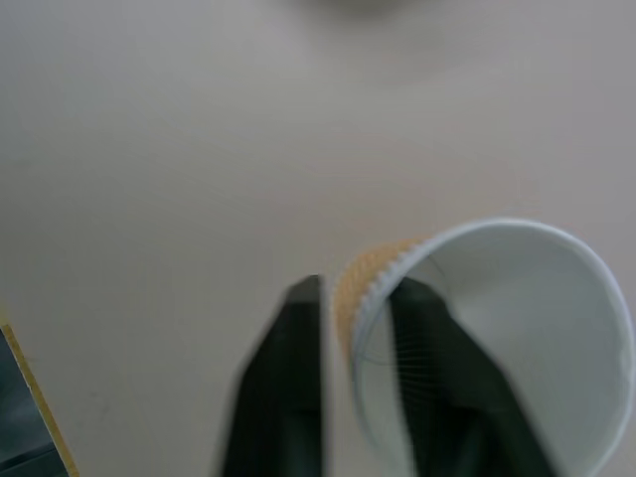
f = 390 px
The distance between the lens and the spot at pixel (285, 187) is 17.4 centimetres.
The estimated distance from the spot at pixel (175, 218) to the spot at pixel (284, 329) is 11.3 centimetres.
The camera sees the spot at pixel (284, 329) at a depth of 7.3 centimetres.
